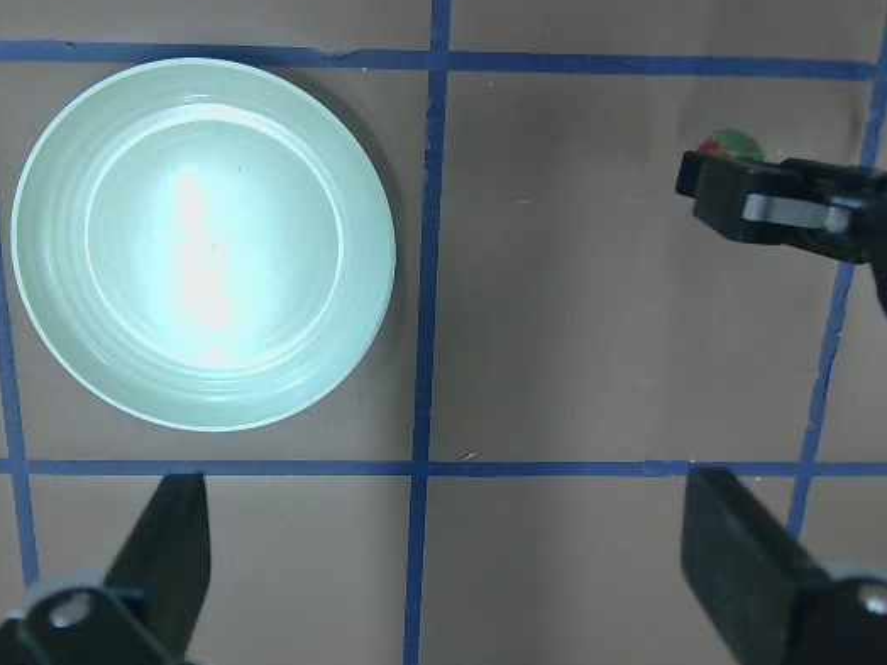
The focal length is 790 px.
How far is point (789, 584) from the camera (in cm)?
10.8
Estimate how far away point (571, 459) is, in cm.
47.8
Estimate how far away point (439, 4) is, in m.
0.401
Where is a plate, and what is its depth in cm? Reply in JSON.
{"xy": [202, 246], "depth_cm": 42.5}
